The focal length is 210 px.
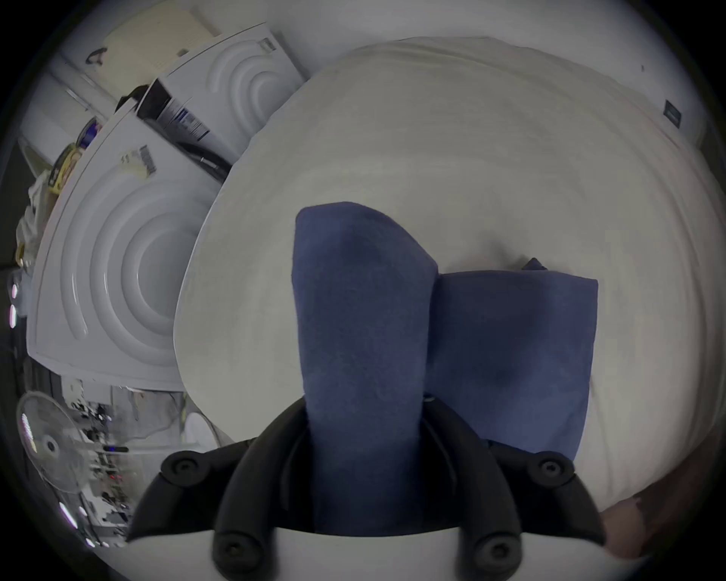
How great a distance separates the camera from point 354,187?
21.1 centimetres

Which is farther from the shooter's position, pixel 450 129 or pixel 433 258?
pixel 450 129

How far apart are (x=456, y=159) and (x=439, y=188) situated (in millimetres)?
44

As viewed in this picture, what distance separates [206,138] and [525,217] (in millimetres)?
680

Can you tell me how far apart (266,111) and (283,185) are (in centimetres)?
52.3

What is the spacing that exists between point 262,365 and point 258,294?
81 millimetres

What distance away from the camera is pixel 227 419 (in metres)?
0.216

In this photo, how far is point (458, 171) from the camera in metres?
0.171

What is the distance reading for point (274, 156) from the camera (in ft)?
0.985

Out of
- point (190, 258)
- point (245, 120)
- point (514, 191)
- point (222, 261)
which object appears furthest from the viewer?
point (245, 120)

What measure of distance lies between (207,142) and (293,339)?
23.34 inches

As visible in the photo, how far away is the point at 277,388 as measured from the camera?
0.194 metres

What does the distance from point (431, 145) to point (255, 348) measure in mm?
293

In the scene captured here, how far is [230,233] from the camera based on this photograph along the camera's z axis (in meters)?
0.285

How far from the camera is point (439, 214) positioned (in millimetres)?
170

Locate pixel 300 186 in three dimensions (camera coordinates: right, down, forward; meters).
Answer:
(-0.080, -0.133, 0.246)

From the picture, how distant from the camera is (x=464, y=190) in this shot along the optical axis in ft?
0.541

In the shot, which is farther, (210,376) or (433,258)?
(210,376)

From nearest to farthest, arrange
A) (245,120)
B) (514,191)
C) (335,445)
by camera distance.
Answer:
(335,445) < (514,191) < (245,120)

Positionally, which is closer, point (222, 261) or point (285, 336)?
point (285, 336)

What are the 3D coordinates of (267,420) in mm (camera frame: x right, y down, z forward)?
(-103, 140, 191)

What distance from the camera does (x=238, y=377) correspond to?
0.716 ft

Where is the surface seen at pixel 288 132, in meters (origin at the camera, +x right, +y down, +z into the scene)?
(-0.139, -0.295, 0.312)
